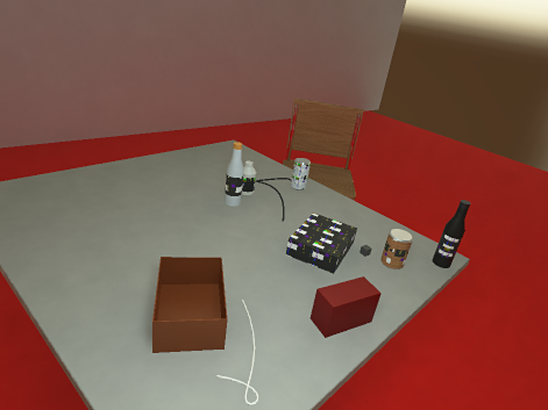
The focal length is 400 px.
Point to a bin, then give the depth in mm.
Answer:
(190,300), 1010 mm

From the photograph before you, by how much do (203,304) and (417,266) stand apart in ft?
2.284

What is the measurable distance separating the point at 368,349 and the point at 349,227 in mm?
465

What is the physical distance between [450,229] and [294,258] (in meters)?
0.496

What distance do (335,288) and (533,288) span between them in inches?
83.33

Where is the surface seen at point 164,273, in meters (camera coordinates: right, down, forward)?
(-0.277, 0.176, 1.032)

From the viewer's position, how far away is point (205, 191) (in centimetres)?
154.7

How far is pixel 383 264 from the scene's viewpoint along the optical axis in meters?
1.261

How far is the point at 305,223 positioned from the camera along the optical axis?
130.3cm

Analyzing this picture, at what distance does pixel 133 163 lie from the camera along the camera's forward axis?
1682 mm

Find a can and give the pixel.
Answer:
(396, 249)

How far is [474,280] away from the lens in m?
2.448

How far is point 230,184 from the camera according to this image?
1430 mm

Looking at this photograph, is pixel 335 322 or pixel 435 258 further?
pixel 435 258

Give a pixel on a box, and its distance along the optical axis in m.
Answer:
[344,306], 0.930 m

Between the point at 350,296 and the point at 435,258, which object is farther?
the point at 435,258

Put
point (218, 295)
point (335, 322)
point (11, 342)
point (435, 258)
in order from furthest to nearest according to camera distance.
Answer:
point (11, 342) > point (435, 258) > point (218, 295) > point (335, 322)

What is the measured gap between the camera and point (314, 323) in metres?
0.990

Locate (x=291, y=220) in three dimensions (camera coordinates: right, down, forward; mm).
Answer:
(64, 56, 1436)

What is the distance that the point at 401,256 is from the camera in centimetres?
121.8
